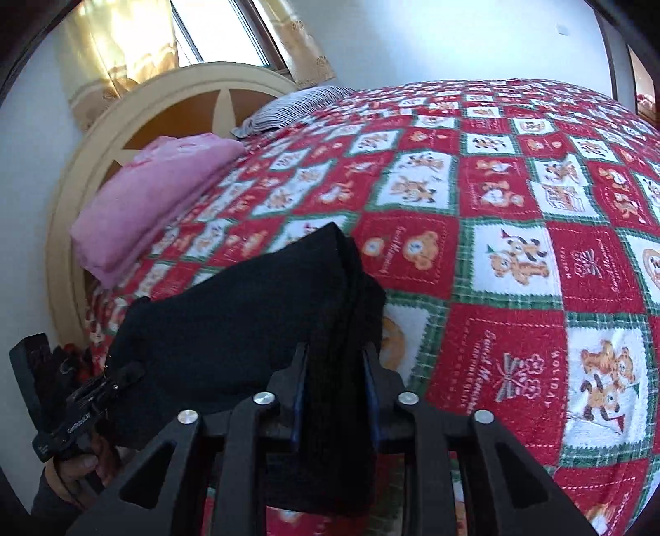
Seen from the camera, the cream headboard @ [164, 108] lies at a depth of 69.3 cm.
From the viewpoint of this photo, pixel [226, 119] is 97.0 cm away.
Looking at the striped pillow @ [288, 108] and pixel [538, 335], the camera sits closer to pixel [538, 335].
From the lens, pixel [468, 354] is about 12.2 cm away.
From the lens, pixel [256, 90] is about 104.5 cm away.
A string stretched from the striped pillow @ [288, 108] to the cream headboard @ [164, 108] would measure 55.5 cm.
